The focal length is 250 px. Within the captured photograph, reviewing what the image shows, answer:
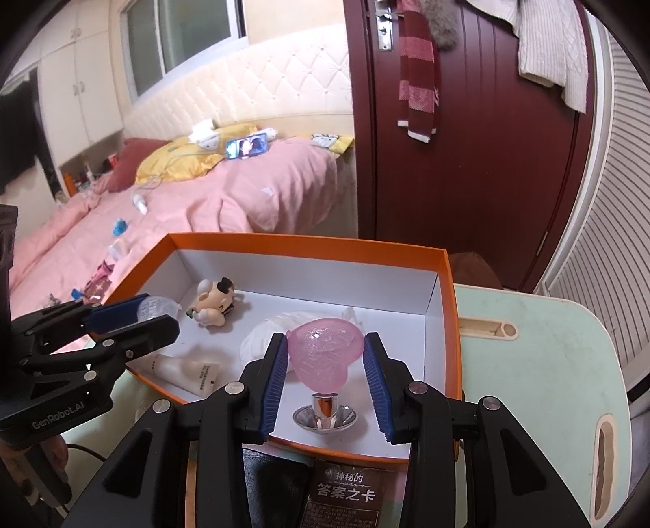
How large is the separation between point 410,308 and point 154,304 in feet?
0.637

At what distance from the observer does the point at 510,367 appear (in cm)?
14.6

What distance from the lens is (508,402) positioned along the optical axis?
126mm

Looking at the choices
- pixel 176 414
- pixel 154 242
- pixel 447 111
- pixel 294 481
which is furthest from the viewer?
pixel 447 111

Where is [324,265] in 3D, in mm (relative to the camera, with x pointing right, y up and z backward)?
(-1, 8, -183)

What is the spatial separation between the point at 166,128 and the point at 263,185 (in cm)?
114.0

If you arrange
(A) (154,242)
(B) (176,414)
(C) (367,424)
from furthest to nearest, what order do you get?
1. (A) (154,242)
2. (C) (367,424)
3. (B) (176,414)

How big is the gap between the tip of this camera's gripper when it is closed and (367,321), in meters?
0.071

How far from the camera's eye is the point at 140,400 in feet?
0.479

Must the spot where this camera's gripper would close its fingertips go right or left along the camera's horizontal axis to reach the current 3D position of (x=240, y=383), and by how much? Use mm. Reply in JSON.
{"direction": "left", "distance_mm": 31}

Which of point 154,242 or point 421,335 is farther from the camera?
point 154,242

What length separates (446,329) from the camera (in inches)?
4.82

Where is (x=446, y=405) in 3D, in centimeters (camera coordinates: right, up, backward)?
(3.9, -4.2, -6.6)

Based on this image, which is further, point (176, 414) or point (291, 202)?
point (291, 202)

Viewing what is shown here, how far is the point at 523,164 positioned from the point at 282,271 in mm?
800

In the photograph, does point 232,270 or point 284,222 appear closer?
point 232,270

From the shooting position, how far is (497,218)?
0.696 metres

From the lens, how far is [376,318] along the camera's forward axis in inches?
7.60

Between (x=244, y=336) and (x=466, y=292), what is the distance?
0.203 meters

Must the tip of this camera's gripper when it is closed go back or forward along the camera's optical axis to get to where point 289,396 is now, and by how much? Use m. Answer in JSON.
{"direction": "forward", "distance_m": 0.026}

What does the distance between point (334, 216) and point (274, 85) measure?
56.7 centimetres

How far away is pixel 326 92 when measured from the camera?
677 millimetres

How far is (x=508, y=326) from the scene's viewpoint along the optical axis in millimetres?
174

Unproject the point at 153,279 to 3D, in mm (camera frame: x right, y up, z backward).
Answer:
(-158, -4, -192)

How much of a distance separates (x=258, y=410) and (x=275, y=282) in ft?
0.479

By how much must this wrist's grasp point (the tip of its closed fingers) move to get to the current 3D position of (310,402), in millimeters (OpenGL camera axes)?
(-11, -47, -21)

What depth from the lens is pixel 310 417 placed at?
0.124m
